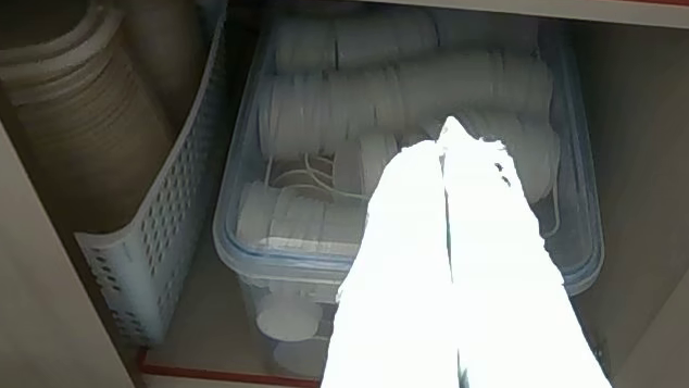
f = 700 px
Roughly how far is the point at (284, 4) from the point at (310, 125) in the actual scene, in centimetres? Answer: About 16.1cm
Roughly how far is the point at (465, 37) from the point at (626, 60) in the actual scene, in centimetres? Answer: About 18.4cm
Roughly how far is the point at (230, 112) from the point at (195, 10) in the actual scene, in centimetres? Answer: About 12.1cm
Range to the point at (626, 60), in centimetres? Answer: About 56.2cm
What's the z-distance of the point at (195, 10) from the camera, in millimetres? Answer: About 700mm
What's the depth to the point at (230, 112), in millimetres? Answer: About 774mm
